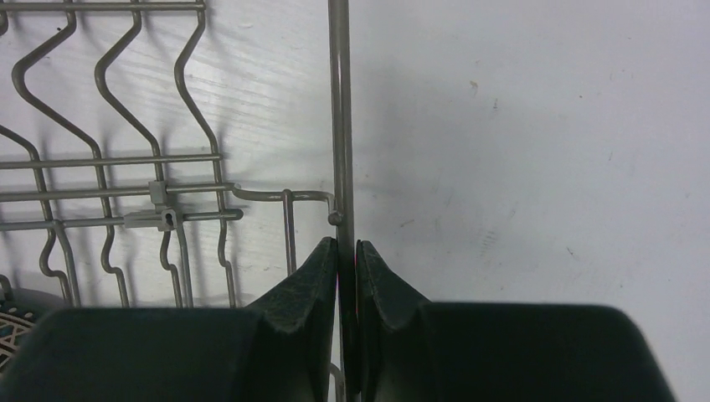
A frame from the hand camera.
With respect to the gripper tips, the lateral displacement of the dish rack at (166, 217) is 9.4 centimeters to the left.
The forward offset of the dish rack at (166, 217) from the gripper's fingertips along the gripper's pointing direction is 3.3 centimeters.
